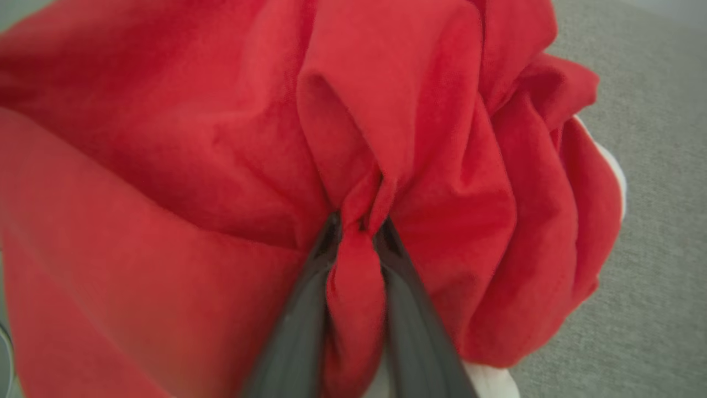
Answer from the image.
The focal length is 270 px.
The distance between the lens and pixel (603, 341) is 10.2 cm.
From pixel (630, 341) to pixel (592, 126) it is 10.2 cm.
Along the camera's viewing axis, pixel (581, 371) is 9.9 cm out.
